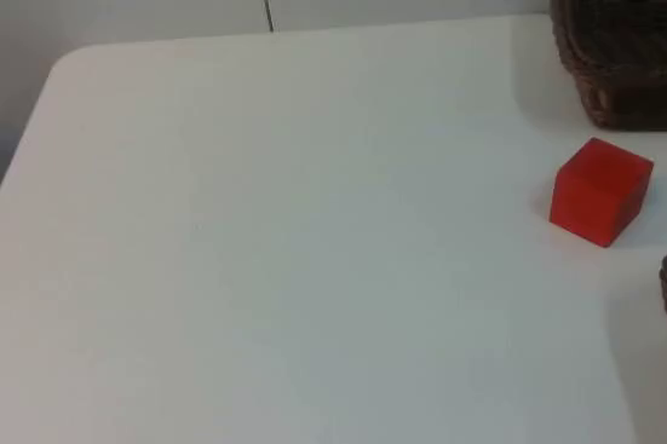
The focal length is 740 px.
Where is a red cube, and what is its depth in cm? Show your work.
Pixel: (602, 192)
Endpoints: (577, 235), (620, 147)
Apparent size = √((620 - 577)² + (235 - 147)²) = 98 px
Physical size ≈ 6.8 cm
Distance from the camera = focal length × physical size / apparent size = 740 × 6.8 / 98 = 51.3 cm
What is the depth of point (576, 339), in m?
0.49
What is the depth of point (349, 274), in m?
0.53
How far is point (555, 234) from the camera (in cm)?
55.0
